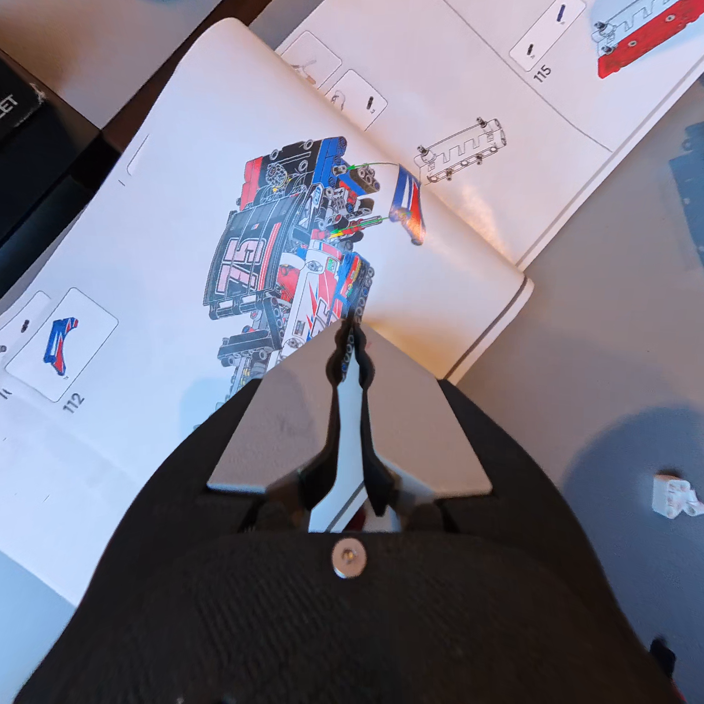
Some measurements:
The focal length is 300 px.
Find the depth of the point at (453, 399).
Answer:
9 centimetres.
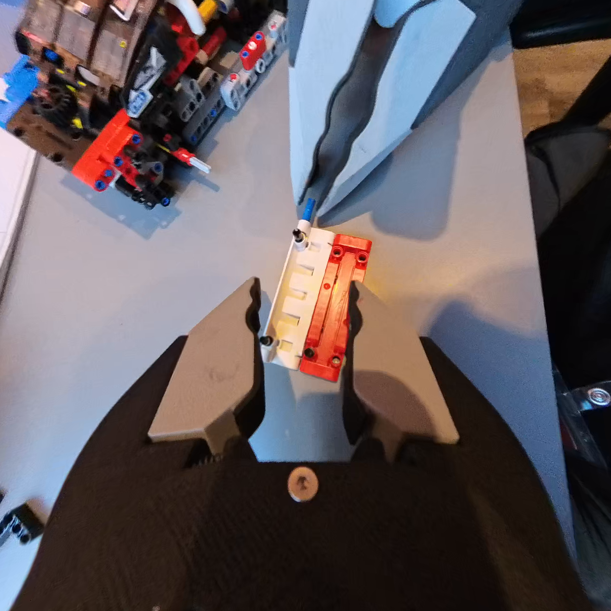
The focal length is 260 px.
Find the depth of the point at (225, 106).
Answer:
19 centimetres.
